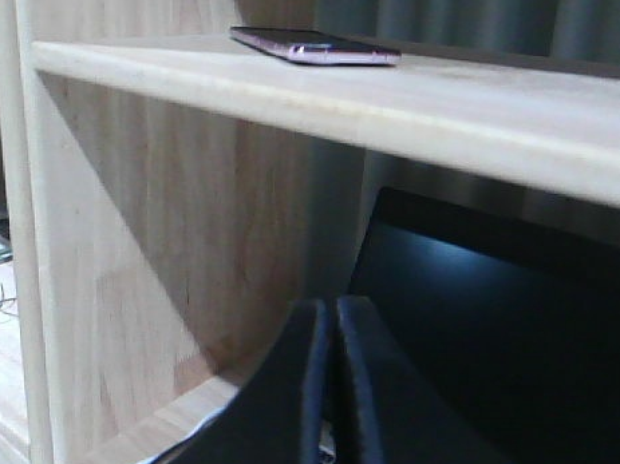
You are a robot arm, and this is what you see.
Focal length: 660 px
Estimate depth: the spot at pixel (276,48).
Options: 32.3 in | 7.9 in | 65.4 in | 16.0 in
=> 16.0 in
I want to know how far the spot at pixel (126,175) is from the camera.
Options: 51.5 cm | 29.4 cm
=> 51.5 cm
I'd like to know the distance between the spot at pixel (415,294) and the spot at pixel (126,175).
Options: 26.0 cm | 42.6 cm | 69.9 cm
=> 26.0 cm
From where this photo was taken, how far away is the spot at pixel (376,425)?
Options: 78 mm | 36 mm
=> 78 mm
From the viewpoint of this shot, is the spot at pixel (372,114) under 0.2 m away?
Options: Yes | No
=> No
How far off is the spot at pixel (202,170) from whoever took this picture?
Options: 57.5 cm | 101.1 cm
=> 57.5 cm
